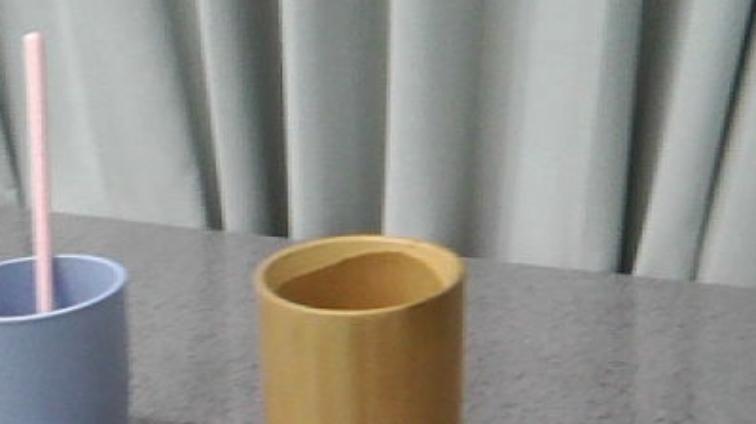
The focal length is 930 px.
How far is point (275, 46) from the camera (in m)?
0.78
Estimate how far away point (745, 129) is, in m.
0.63
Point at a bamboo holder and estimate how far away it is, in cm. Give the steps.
Pixel: (342, 341)
Edge pixels: (265, 404), (460, 392)
Apparent size = sqrt((460 - 265)**2 + (404 - 392)**2) = 195 px
Actual size ~ 7.3 cm
Depth = focal length * actual size / apparent size = 930 * 7.3 / 195 = 34.8 cm
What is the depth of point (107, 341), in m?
0.41
